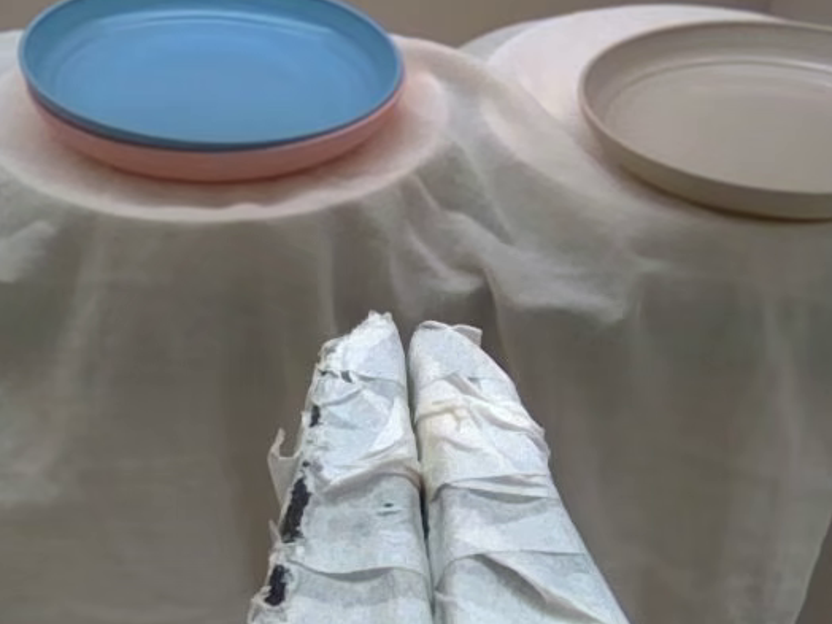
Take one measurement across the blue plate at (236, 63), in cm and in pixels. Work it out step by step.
True size: about 19.8 cm
Edges: (21, 63), (400, 63)
Size in pixels = 400 - 21 = 379 px
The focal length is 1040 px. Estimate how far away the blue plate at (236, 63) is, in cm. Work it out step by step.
Distance from the camera = focal length * true size / size in pixels = 1040 * 19.8 / 379 = 54.3 cm
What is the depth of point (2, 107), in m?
0.528
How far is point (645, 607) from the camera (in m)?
0.573
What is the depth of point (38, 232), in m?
0.468
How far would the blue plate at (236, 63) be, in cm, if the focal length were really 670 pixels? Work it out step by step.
Distance from the camera = focal length * true size / size in pixels = 670 * 19.8 / 379 = 35.0 cm
